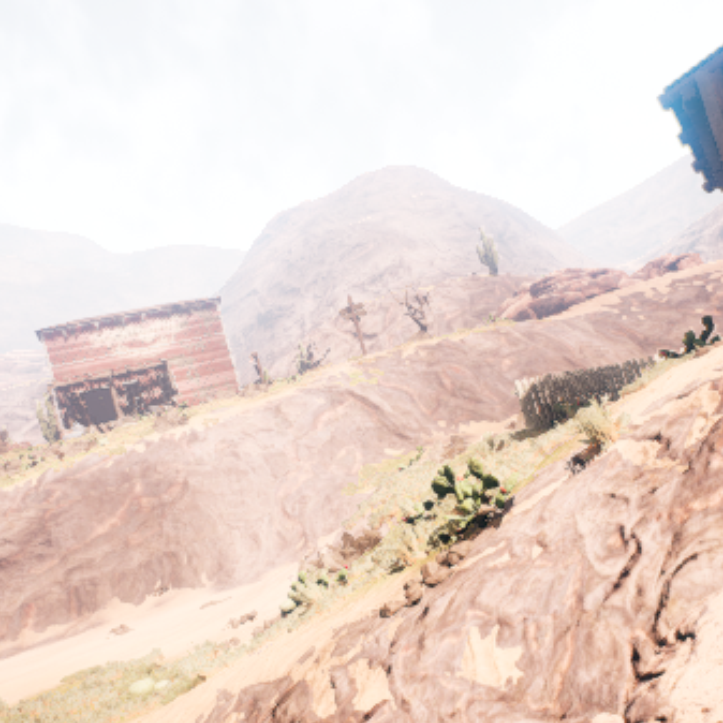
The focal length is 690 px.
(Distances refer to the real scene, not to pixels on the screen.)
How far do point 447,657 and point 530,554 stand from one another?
87cm

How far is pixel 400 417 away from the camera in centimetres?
2461

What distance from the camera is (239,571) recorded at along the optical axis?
63.9ft

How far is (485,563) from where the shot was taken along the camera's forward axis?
4849 millimetres

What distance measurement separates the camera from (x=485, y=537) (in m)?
5.40

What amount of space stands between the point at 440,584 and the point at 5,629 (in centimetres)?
1891

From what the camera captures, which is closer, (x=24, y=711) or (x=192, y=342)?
(x=24, y=711)

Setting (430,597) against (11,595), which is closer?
(430,597)

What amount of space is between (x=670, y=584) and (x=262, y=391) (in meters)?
25.7

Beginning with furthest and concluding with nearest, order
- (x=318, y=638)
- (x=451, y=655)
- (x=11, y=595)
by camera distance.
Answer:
(x=11, y=595) > (x=318, y=638) > (x=451, y=655)

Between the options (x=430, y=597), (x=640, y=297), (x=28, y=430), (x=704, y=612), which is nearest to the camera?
(x=704, y=612)

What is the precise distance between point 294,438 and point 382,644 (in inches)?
761

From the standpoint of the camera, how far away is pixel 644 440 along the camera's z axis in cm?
443

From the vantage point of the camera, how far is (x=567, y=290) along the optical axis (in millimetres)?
41420

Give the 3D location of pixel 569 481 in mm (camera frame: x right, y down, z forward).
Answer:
(1519, 898, 4924)

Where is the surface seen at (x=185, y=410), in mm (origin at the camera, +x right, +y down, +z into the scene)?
(-7916, 2385, 30975)

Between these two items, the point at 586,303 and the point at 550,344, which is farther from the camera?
the point at 586,303

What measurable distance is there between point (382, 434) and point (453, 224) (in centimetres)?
5627

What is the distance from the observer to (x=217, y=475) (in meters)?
22.7

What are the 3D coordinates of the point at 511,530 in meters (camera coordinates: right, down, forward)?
(1.13, 1.30, 5.05)

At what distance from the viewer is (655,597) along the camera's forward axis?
3323mm

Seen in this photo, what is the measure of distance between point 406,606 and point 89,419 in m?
37.0

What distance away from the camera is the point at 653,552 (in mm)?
3536
